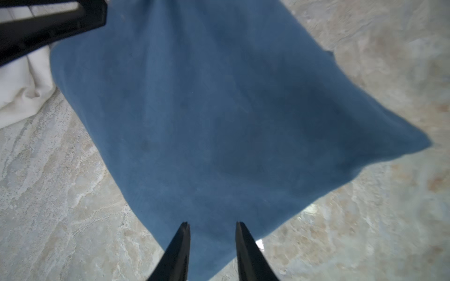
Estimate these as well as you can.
Operator question: how far should I jog the arm left/right and up/down to center on the blue cloth at pixel <228, 121> (mm)? right by 10mm / up by 36mm
Moving forward 130mm along where it's aimed, does the hand stay short of the blue cloth at pixel <228, 121>? nope
